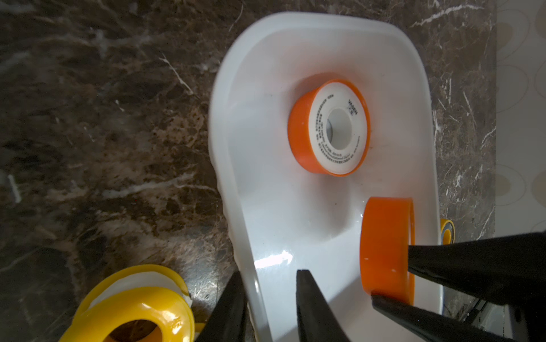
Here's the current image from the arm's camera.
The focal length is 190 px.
For the fingertips to meet the spool at (328, 120), what sideways, vertical and forward/back shift is required?
Right 4.7 cm; up 5.2 cm; forward 9.5 cm
